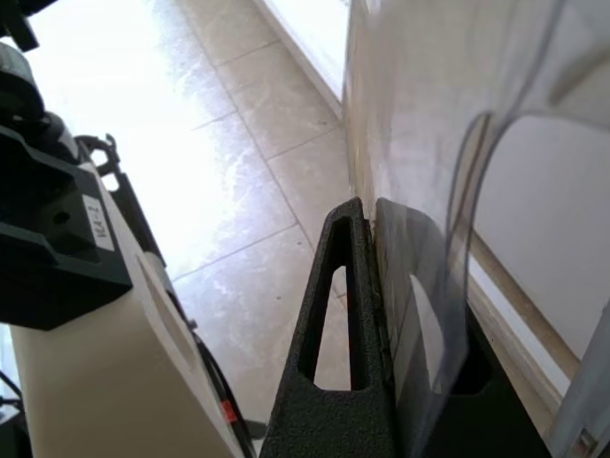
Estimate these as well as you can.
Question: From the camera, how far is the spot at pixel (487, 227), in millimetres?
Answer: 1257 millimetres

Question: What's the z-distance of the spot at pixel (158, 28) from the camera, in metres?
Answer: 2.464 metres

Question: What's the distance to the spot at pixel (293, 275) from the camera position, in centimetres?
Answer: 161.7 centimetres

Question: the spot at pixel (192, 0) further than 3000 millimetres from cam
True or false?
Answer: false

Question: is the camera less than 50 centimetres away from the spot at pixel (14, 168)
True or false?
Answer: true

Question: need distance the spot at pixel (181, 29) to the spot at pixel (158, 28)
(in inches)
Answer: 4.2 inches

